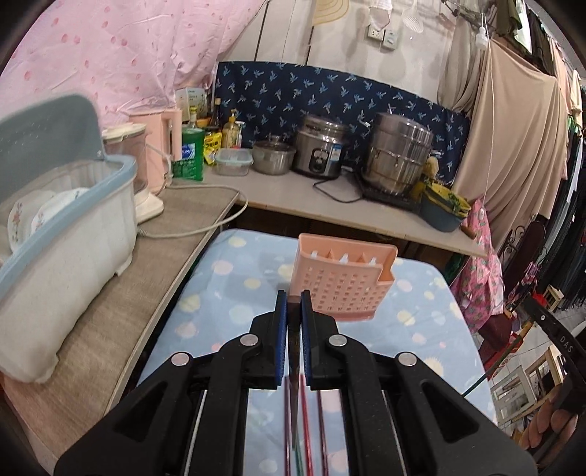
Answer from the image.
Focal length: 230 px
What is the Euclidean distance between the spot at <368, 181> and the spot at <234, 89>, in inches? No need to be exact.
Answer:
33 inches
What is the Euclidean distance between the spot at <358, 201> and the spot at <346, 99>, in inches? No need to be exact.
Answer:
22 inches
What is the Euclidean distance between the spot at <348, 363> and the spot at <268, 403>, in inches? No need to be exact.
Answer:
11 inches
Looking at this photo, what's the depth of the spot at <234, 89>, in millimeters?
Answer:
988 millimeters
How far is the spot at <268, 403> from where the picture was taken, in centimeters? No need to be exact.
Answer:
26 centimeters
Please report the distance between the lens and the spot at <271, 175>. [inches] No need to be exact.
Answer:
35 inches
